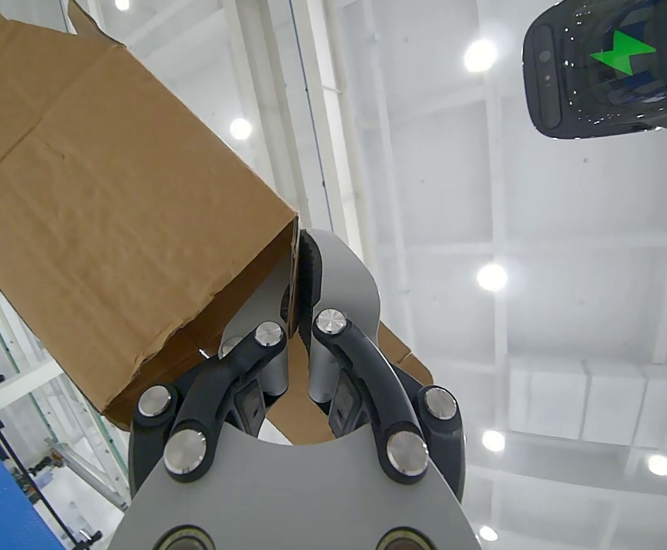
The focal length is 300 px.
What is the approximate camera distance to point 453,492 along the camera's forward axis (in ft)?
0.200

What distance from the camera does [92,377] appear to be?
0.285 ft

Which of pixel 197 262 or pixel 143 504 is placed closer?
pixel 143 504

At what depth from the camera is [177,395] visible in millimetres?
72

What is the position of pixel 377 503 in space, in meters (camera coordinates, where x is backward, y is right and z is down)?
(-0.055, 0.007, 0.040)

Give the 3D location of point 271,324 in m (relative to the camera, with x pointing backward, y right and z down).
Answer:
(-0.085, -0.019, 0.014)

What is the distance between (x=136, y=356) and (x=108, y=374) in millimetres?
11

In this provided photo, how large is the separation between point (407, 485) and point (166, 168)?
0.107 metres

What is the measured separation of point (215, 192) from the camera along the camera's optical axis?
91mm

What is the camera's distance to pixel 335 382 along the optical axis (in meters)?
0.088

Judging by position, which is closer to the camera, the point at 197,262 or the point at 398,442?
the point at 398,442

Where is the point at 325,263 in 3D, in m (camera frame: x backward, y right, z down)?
(-0.103, -0.004, -0.004)

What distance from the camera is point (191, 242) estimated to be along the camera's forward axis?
0.294ft

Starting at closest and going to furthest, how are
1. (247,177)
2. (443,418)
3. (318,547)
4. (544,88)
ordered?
(318,547) → (443,418) → (247,177) → (544,88)

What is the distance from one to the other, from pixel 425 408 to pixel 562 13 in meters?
0.448

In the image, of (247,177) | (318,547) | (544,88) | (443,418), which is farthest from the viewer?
(544,88)

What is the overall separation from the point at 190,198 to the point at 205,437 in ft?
0.223

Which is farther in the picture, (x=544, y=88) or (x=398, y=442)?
(x=544, y=88)

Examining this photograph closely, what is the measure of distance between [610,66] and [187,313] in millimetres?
419

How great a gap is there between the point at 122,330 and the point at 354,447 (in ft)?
0.244

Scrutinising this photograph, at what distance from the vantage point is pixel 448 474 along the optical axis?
63 mm

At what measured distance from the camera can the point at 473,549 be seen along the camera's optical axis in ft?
0.167

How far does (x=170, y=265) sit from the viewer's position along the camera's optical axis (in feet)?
0.289
